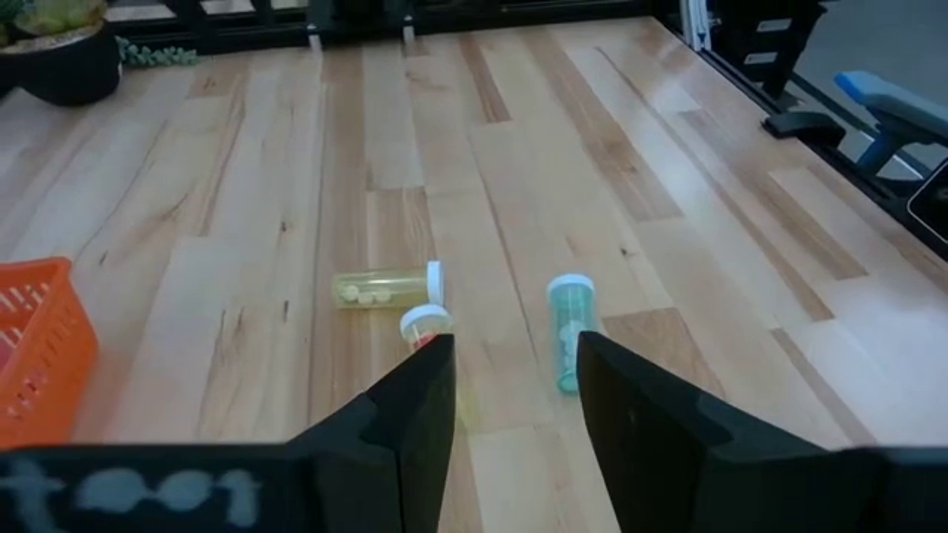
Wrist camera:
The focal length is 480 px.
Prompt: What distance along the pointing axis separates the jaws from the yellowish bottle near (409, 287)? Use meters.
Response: The yellowish bottle near (409, 287): 0.161 m.

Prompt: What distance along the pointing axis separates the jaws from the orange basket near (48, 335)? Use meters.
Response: The orange basket near (48, 335): 0.096 m.

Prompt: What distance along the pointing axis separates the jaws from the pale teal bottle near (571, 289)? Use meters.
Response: The pale teal bottle near (571, 289): 0.147 m.

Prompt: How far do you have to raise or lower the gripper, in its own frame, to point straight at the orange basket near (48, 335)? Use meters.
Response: The up/down move of the end effector in its own frame that lines it up with the orange basket near (48, 335) is 0.046 m down.

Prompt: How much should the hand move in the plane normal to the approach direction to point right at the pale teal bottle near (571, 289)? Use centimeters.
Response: In gripper coordinates, pointing the fingers straight at the pale teal bottle near (571, 289) calls for a shift of 4.0 cm right and 4.3 cm down.

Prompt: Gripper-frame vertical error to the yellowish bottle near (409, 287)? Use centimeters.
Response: In the gripper's frame, the vertical correction needed to align with the yellowish bottle near (409, 287) is 4.8 cm down.

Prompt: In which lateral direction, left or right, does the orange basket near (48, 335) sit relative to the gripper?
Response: Left.

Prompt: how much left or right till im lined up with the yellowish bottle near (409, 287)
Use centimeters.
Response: 5.0 cm left to line up with the yellowish bottle near (409, 287).

